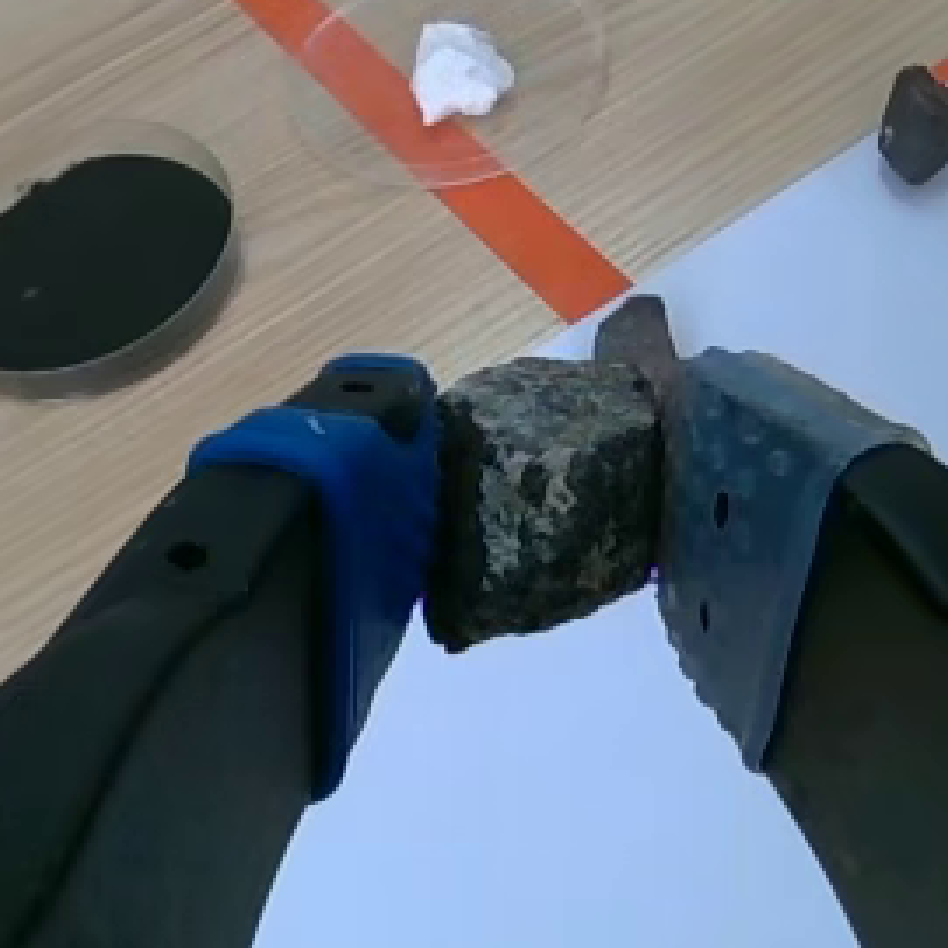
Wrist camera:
**Jaw opening for the mineral?
A: 7.4 centimeters B: 3.5 centimeters C: 5.1 centimeters D: 2.4 centimeters**
D

**The mineral — depth?
A: 19.5 centimeters B: 39.1 centimeters C: 13.8 centimeters D: 27.6 centimeters**
C

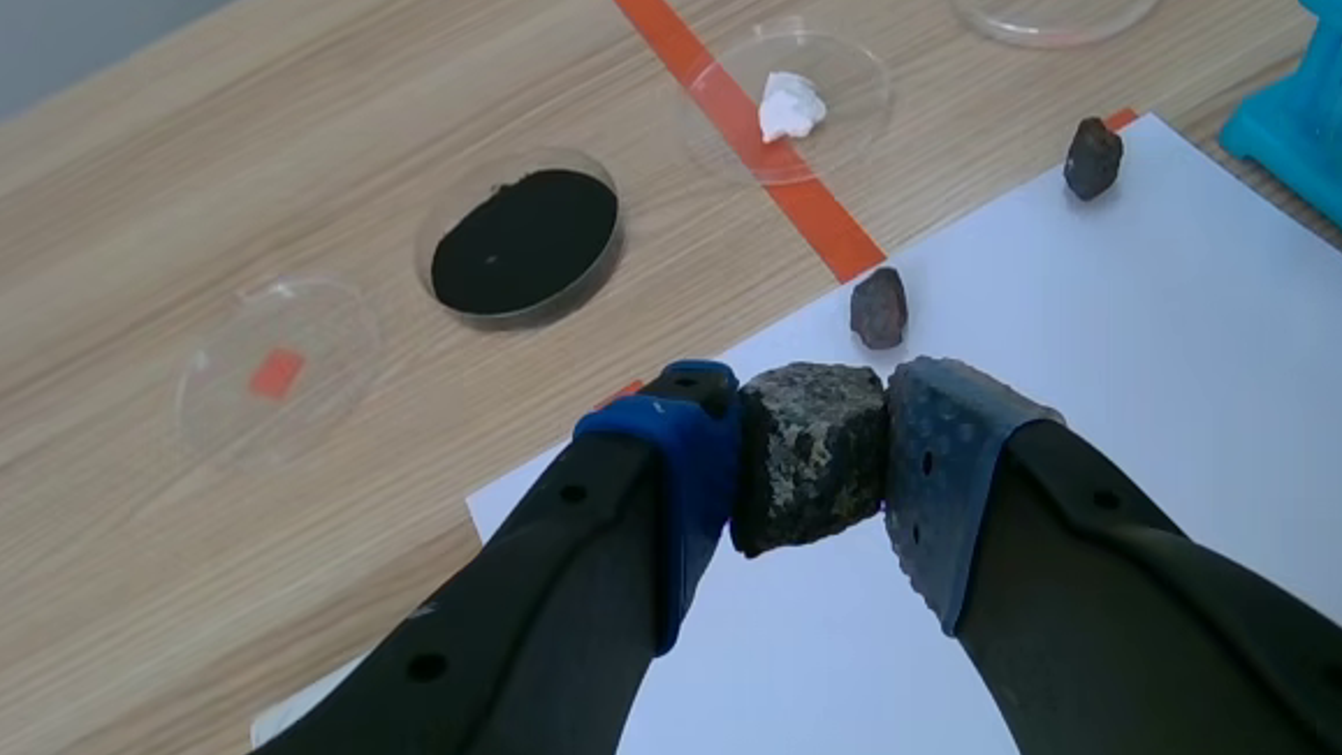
**The mineral — depth?
A: 9.4 centimeters B: 14.0 centimeters C: 31.2 centimeters D: 20.9 centimeters**
B

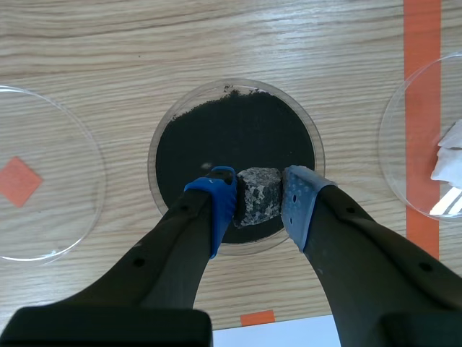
**The mineral — depth?
A: 13.9 centimeters B: 7.3 centimeters C: 26.5 centimeters**
A

